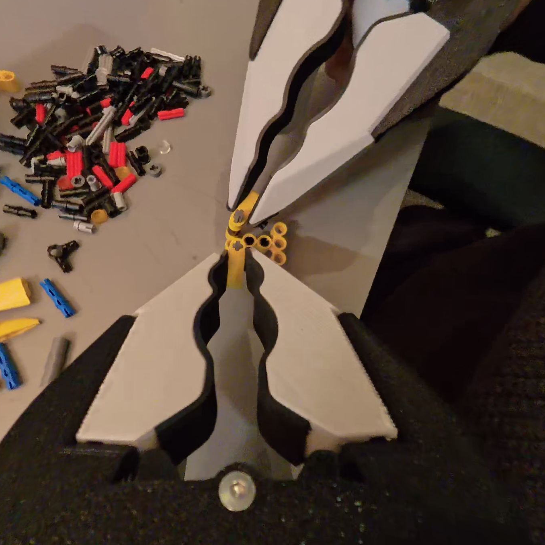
Q1. Could you estimate how far point (462, 515) is from the camera, in m?
A1. 0.055 m.

Q2. Between point (108, 220) and point (133, 46), which is further from where the shot was taken?
A2. Point (133, 46).

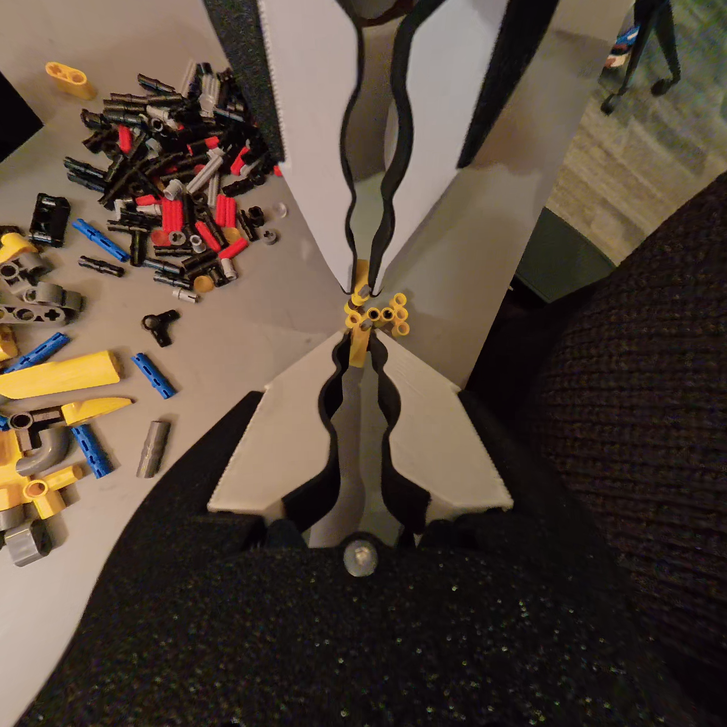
Q3. Could you estimate how far point (214, 499) is from the camera, in m?
A3. 0.065 m.

Q4. Between point (183, 217) and point (347, 340), which is further from where the shot was taken?
A4. Point (183, 217).

